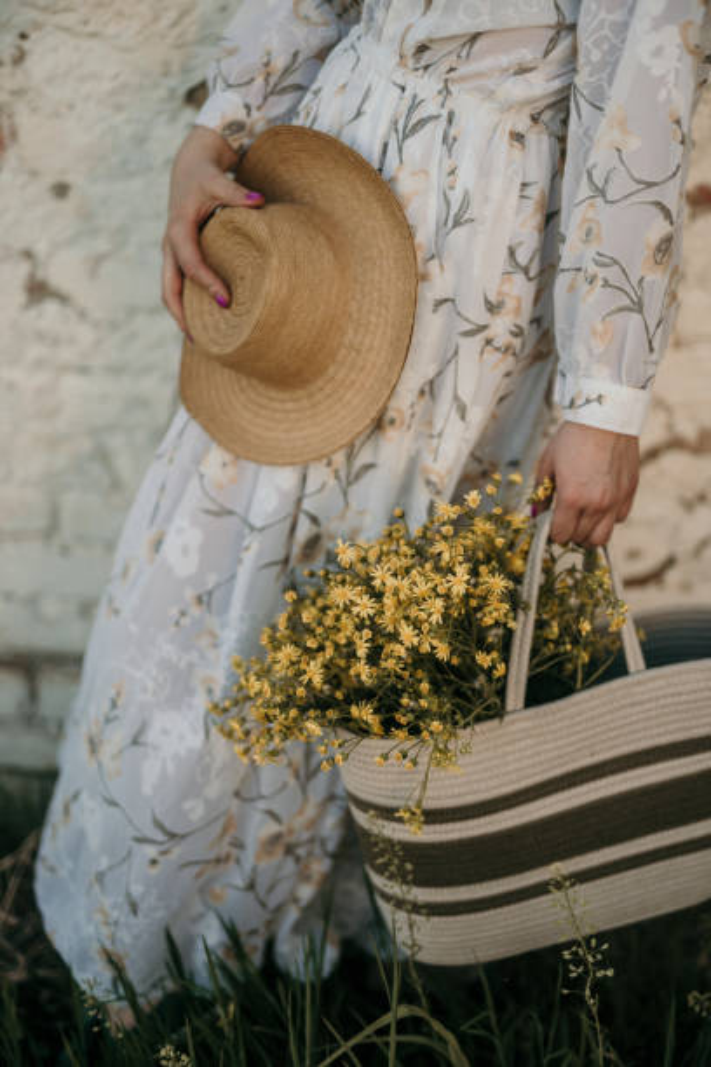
**1.9 m — is the white sleeve cuff at column 603, row 403 closer than that to the camera?**
Yes.

**Give the depth of the bouquet of yellow wildflower relative to the camera. Give it in metres.**
It's roughly 0.822 m from the lens.

**Is the straw hat at column 302, row 302 out past 0.6 m from the camera?**
Yes.

**Determine the distance from the hat crown at column 270, row 293 to the straw hat at column 302, row 302. Give it in metres.**
Somewhere around 0.035 m.

**What depth would a depth sensor at the camera report for the hat crown? Give it in metres.**
Around 0.901 m.

**Camera-to-surface at column 474, row 168 range? Give it in metres.**
It's roughly 0.919 m from the lens.

**In this picture, how far from the camera is the surface at column 445, row 150? Give it in metres.**
Roughly 0.932 m.

**Is the surface at column 497, row 595 nearer than 2 m to the camera or not?**
Yes.

